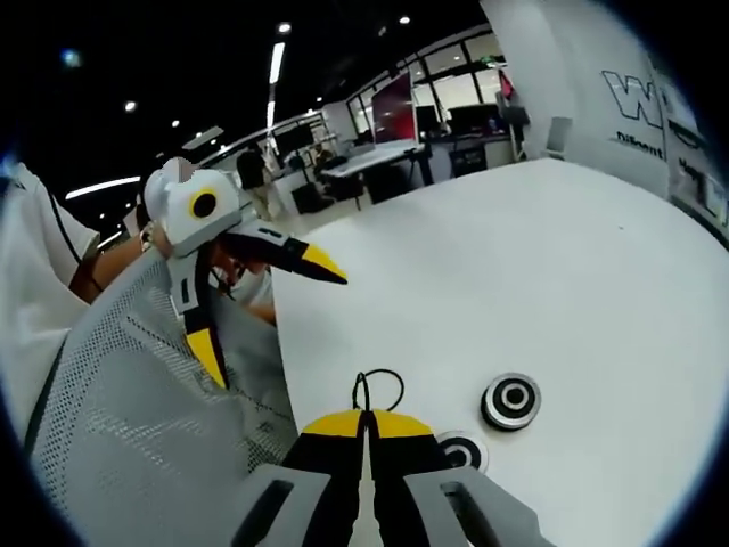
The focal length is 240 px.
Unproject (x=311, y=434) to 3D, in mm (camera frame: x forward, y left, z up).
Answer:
(75, 20, -53)

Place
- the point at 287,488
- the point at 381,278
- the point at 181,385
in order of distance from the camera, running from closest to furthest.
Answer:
the point at 287,488
the point at 181,385
the point at 381,278

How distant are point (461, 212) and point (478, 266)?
188 mm

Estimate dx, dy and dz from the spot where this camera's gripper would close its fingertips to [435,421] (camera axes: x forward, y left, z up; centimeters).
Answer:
(2.7, -4.6, -3.3)

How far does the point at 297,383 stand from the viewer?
21.2cm

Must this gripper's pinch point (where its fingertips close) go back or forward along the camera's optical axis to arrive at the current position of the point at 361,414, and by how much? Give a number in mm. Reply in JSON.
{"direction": "back", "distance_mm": 25}

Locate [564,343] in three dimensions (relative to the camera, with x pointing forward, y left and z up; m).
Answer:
(0.159, -0.177, -0.047)

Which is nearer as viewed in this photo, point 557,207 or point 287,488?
point 287,488

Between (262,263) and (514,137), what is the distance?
2.529 metres

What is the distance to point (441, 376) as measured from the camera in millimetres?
181

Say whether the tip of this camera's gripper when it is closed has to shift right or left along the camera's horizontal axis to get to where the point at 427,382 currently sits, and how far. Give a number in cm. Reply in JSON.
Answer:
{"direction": "right", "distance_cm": 4.5}

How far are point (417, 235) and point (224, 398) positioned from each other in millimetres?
353

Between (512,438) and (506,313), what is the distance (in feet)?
0.408

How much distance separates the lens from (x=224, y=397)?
170 millimetres

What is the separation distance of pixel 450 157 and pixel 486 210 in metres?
1.699

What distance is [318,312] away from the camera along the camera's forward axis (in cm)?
29.1

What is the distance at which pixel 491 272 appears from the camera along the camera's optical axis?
0.864 ft

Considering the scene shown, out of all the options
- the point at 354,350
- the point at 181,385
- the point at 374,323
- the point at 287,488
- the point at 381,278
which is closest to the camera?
the point at 287,488

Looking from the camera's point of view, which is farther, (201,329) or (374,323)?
(374,323)

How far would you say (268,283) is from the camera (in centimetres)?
69.9

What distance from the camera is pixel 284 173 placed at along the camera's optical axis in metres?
3.405

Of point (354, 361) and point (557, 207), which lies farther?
point (557, 207)

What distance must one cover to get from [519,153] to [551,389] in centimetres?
250.1

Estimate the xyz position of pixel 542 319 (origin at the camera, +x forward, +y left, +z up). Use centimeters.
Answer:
(18.8, -17.0, -2.8)

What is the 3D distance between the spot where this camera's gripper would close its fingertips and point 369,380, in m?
0.073

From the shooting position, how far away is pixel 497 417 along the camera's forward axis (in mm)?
123

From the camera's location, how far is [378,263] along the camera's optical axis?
0.346 m
